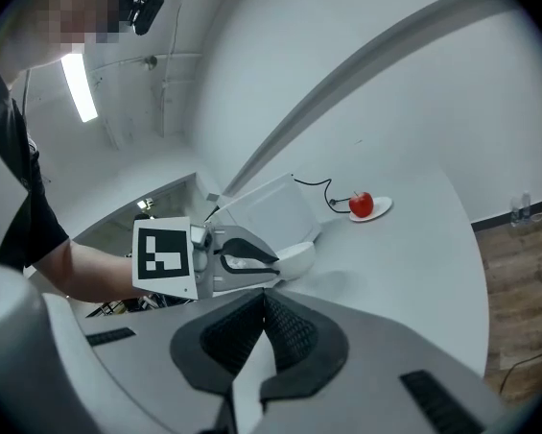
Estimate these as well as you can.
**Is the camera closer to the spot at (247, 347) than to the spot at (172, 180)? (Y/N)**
Y.

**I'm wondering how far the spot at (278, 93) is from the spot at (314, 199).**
108.3 cm.

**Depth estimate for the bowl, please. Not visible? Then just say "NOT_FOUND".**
21.6 cm.

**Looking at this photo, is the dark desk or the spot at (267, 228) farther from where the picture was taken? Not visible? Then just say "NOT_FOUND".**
NOT_FOUND

